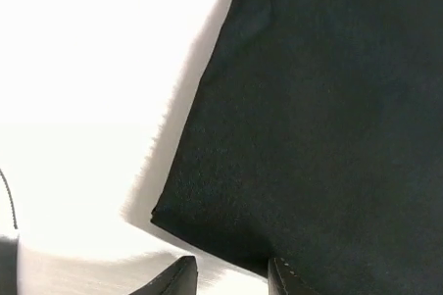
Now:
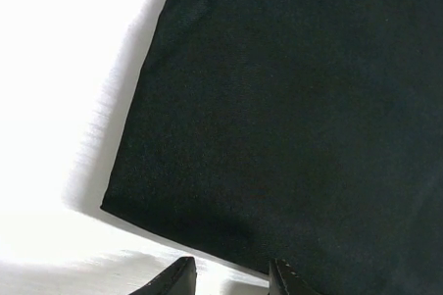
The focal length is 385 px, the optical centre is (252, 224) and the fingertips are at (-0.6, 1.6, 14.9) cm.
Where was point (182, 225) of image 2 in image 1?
[231, 243]
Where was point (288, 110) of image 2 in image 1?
[344, 127]
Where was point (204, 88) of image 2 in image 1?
[262, 102]
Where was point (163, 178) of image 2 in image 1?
[215, 195]
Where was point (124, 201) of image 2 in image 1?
[175, 216]
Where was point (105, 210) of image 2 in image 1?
[155, 224]
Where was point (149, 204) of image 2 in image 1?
[200, 220]
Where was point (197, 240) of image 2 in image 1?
[244, 259]
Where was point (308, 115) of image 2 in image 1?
[363, 133]
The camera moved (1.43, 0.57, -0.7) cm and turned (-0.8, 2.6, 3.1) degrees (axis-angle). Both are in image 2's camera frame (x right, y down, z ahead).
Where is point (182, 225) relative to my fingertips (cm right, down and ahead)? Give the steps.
Match in image 1: (231, 243)
Lens distortion: small
With the camera's turn undone = (231, 243) rotated by (0.8, -2.6, -3.1) degrees = (214, 239)
Disparity in x = 214 - 182 = 32 px
Pixels from centre = 214 - 252 = -38 px
Depth = (focal length × move right - pixels from centre × move ahead) / disparity = (385 × 1.43 - (-38) × (-0.7)) / 32 = (550.55 - 26.6) / 32 = 523.95 / 32 = 16.4 cm
Right of the camera = (x - centre x) × depth / focal length = (182 - 252) × 16.4 / 385 = -3.0 cm
Down from the camera = (y - centre y) × depth / focal length = (225 - 224) × 16.4 / 385 = 0.0 cm
Offset = (right, down, depth) - fingertips = (-3.0, 0.0, 16.4) - (-0.6, 1.6, 14.9) = (-2.4, -1.6, 1.5) cm
Between the fingers? no
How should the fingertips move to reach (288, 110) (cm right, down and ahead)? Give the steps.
Match in image 1: (344, 127)
Lens distortion: small
With the camera's turn undone = (344, 127) rotated by (0.8, -2.6, -3.1) degrees = (321, 118)
Disparity in x = 321 - 288 = 33 px
Pixels from centre = 321 - 252 = 69 px
Depth = (focal length × move right - pixels from centre × move ahead) / disparity = (385 × 1.43 - 69 × (-0.7)) / 33 = (550.55 - (-48.3)) / 33 = 598.85 / 33 = 18.1 cm
Right of the camera = (x - centre x) × depth / focal length = (288 - 252) × 18.1 / 385 = 1.7 cm
Down from the camera = (y - centre y) × depth / focal length = (110 - 224) × 18.1 / 385 = -5.4 cm
Offset = (right, down, depth) - fingertips = (1.7, -5.4, 18.1) - (-0.6, 1.6, 14.9) = (2.3, -7.0, 3.2) cm
Between the fingers? no
